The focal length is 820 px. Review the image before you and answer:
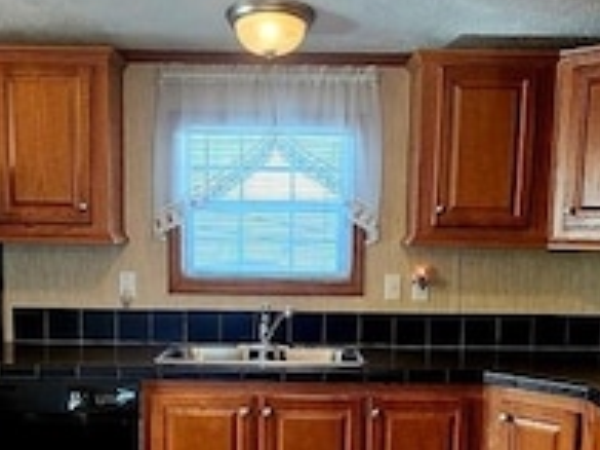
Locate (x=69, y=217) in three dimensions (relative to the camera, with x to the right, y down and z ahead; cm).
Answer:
(-93, -2, 332)

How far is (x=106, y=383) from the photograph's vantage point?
3021mm

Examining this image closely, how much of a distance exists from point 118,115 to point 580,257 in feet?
6.75

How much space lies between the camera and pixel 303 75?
355cm

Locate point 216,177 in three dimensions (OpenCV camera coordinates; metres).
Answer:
(-0.35, -0.18, 3.54)

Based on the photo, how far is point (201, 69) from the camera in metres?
3.54

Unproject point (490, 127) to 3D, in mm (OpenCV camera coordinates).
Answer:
(754, -362, 3341)

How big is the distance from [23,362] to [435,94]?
1910 mm

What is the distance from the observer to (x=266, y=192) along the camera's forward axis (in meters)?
3.59

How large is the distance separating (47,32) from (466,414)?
7.00 ft

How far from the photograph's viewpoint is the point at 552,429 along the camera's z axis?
9.34 ft

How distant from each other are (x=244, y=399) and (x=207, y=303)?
2.16 ft

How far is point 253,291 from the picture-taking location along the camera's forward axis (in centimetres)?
358

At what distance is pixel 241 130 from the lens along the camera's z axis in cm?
356

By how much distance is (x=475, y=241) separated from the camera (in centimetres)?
337

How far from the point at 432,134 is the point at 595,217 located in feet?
2.32

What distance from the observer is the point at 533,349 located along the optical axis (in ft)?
11.8
